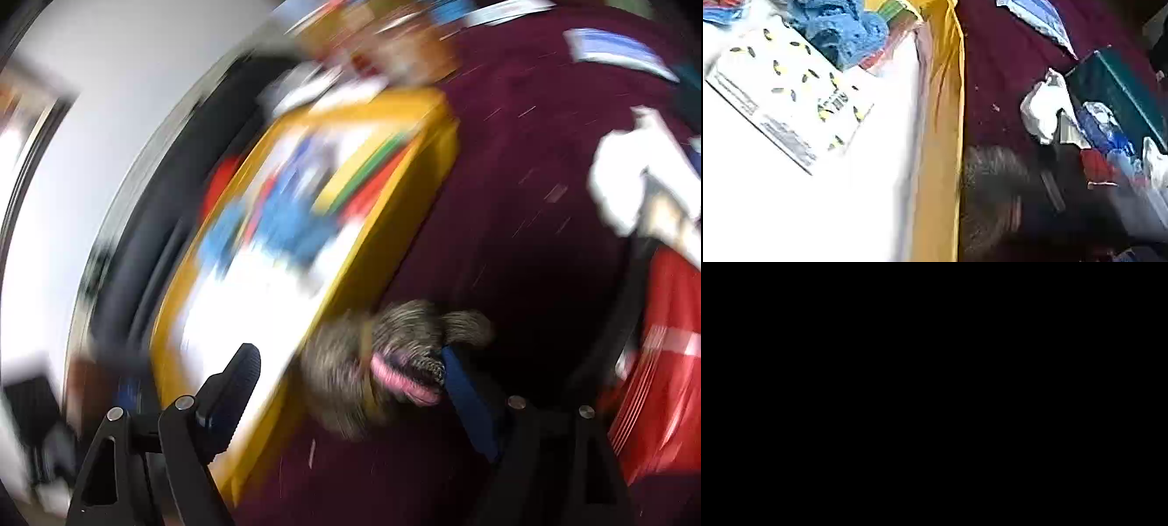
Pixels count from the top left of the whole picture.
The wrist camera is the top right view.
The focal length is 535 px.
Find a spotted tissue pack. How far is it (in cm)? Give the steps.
Position in the image: (790, 98)
Edges: (734, 43), (849, 142)
Span in the image = √((849 - 734)² + (142 - 43)²) = 152 px
True span ≈ 7.3 cm
Distance = focal length × true span / span in the image = 535 × 7.3 / 152 = 25.7 cm
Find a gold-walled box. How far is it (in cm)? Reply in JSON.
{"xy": [941, 155], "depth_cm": 29.5}
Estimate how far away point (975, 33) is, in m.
0.499
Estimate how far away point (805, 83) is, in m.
0.259
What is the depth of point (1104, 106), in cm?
53.5
